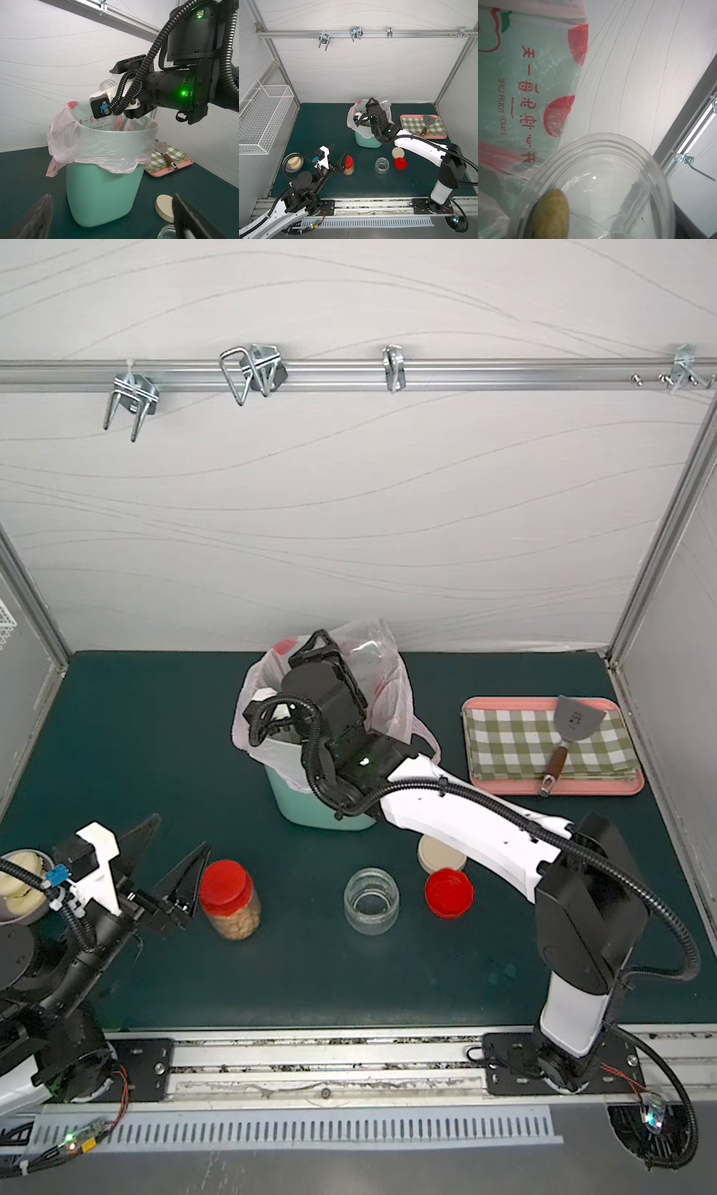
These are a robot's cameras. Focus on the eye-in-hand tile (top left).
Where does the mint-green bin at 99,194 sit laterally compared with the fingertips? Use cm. Left by 2.7cm.
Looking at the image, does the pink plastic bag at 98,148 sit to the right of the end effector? No.
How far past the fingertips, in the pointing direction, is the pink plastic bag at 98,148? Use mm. Approximately 155mm.
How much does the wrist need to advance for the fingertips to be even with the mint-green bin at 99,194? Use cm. Approximately 15.3cm.
